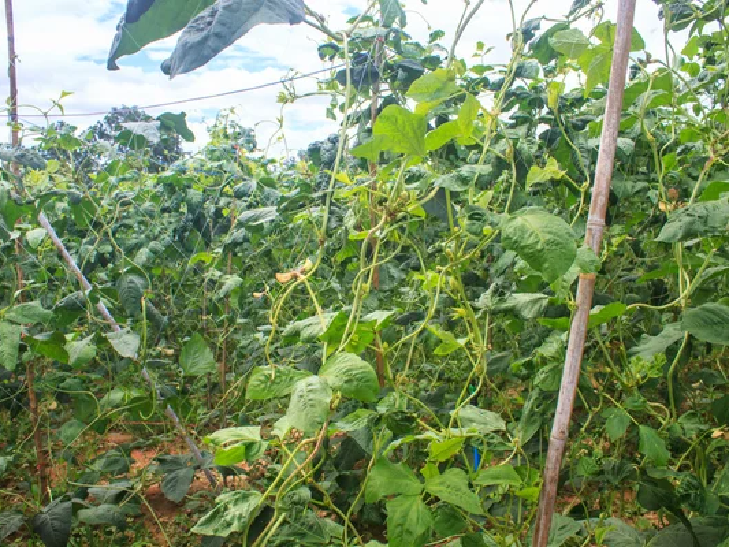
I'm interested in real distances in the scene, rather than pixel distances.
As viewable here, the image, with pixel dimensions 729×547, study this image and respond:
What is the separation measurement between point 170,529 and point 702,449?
1725mm

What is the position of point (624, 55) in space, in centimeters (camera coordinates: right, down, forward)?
(40, -33, 90)

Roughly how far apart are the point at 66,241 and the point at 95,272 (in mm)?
256

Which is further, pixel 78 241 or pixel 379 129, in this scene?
pixel 78 241

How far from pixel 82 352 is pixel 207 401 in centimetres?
119

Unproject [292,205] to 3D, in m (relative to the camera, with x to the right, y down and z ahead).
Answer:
(-0.23, -0.21, 1.80)

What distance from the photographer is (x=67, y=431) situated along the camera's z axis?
1.80 meters

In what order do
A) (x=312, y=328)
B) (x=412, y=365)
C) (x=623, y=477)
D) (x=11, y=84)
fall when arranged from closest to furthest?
(x=312, y=328) → (x=623, y=477) → (x=11, y=84) → (x=412, y=365)

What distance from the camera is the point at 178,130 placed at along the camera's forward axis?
192 centimetres

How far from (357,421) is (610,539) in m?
0.62

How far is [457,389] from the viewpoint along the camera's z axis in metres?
2.22

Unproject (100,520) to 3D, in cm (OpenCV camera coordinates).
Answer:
(-75, 70, 164)

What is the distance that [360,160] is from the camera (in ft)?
5.96

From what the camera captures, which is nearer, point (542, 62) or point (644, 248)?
point (542, 62)

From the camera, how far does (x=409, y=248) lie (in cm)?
206

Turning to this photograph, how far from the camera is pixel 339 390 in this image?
0.90 metres

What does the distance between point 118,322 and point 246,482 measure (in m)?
0.76

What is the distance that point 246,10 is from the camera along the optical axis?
0.64m

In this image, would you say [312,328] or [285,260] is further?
[285,260]

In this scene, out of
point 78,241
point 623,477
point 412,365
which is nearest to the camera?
point 623,477

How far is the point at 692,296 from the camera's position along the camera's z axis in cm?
148

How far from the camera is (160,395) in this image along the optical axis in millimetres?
1826

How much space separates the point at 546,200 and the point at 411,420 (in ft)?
3.46
